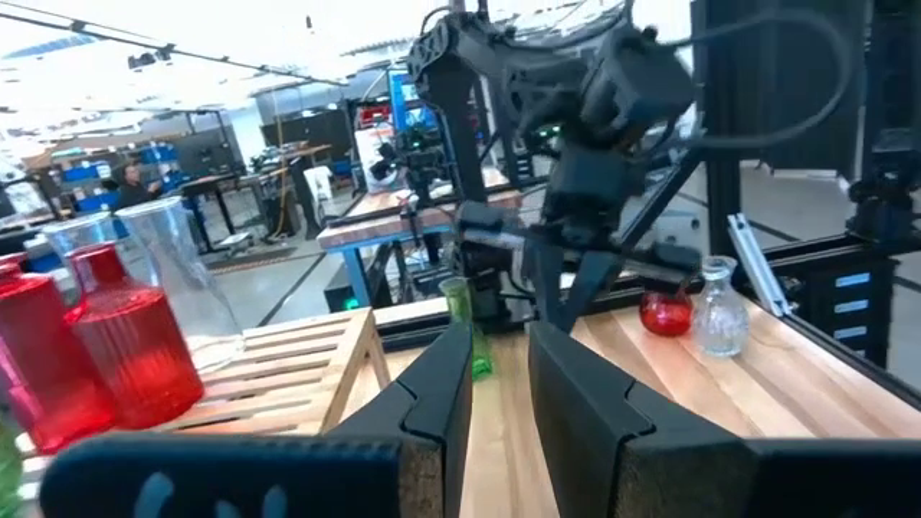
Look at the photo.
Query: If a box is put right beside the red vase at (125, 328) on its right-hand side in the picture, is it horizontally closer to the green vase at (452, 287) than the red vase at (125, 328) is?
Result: yes
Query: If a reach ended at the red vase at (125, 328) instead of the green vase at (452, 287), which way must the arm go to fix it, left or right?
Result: right
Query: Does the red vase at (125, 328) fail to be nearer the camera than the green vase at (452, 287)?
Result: no
